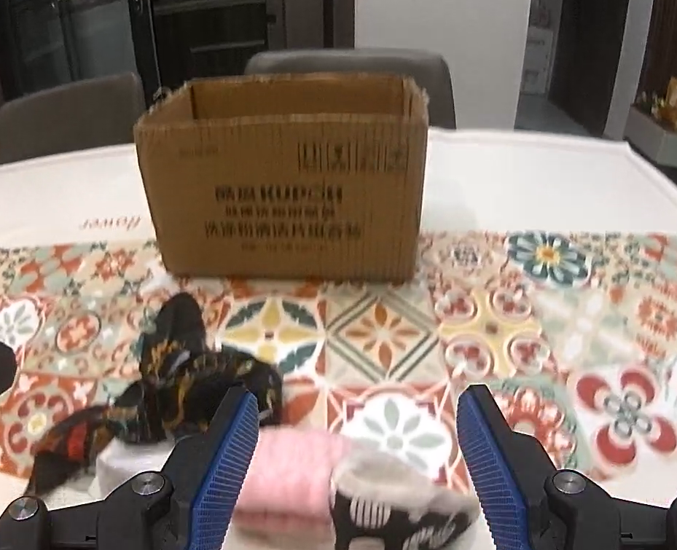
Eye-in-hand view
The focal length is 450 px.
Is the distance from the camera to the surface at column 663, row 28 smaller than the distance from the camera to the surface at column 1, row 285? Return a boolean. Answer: false
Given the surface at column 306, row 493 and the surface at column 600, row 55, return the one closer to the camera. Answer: the surface at column 306, row 493
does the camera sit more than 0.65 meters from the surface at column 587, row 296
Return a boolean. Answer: false
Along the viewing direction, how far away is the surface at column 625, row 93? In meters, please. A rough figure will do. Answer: about 2.18 meters
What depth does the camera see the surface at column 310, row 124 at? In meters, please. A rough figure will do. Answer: about 0.31 meters
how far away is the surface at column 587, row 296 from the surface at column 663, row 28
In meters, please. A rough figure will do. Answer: about 2.54 meters
